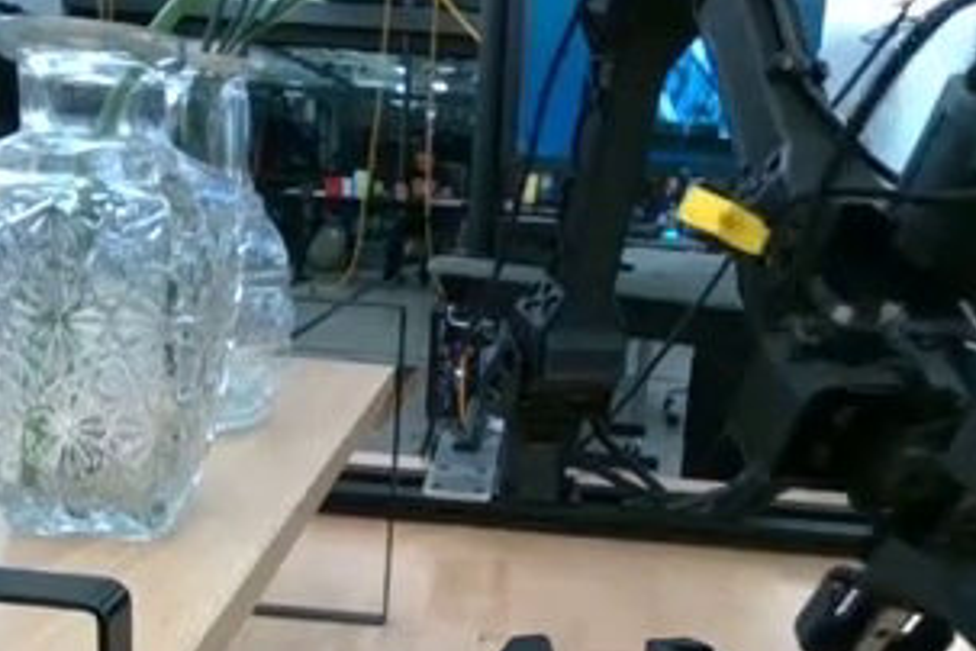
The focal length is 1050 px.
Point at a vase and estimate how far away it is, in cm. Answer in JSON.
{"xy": [75, 246], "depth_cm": 24.5}
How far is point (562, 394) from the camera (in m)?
0.751
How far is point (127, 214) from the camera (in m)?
0.246
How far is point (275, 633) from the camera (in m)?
0.583
